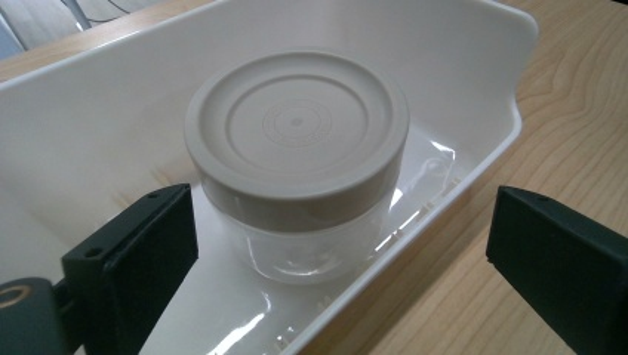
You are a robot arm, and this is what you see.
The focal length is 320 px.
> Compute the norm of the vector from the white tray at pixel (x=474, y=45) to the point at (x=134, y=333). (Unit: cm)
19 cm
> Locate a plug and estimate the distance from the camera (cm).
No plug visible
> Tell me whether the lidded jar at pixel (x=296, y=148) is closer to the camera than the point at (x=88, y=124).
Yes
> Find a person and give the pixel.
Not visible
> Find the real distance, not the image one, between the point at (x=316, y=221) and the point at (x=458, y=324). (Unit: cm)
10 cm
